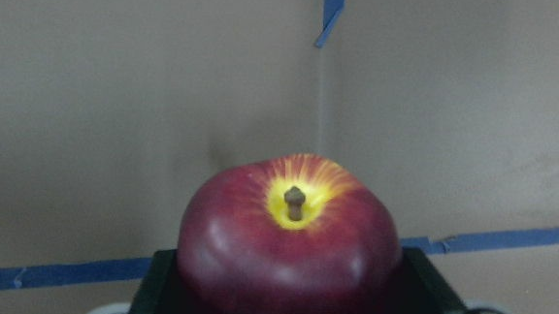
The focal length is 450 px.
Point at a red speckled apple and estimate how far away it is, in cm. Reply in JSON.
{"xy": [288, 246], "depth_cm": 13.2}
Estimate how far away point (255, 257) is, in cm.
13.0
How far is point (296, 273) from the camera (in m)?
0.127
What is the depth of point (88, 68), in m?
0.183
